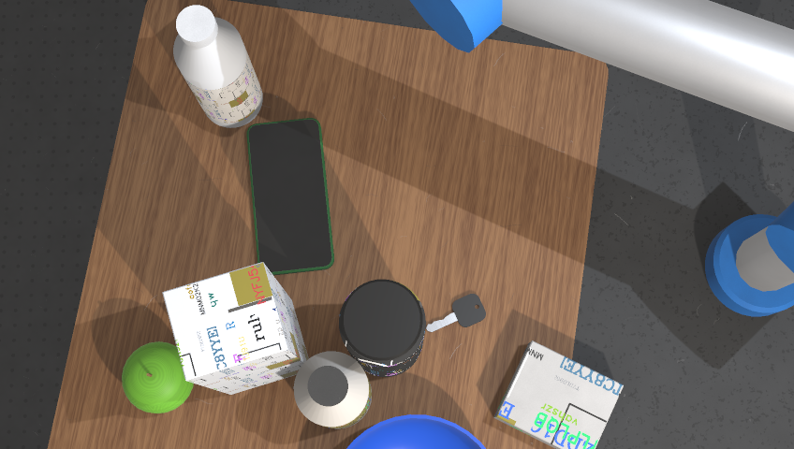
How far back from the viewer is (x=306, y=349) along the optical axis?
0.953m

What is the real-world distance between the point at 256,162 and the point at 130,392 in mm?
232

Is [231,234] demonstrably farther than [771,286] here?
Yes

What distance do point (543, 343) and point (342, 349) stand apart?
177 mm

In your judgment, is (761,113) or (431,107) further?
(431,107)

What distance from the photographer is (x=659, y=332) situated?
95.5 cm

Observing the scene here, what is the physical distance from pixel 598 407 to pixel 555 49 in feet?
1.092

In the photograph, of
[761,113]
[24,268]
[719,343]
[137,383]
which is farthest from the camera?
[24,268]

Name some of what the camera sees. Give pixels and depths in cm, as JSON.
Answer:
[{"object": "bottle", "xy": [216, 67], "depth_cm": 86.1}, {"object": "box", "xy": [558, 399], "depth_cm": 91.3}]

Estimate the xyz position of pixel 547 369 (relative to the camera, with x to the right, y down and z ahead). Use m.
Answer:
(0.127, 0.123, 0.918)

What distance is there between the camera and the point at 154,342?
92.0 centimetres

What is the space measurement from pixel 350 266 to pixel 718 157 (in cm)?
34.9

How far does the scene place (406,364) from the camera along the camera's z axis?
87.5 cm

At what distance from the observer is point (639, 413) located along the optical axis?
94.1 cm

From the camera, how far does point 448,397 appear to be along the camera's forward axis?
3.098 ft

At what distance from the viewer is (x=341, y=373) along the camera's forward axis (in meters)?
0.814

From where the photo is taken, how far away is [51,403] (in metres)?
1.655

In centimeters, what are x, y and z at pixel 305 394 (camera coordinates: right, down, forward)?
(-7.0, 13.1, 83.5)
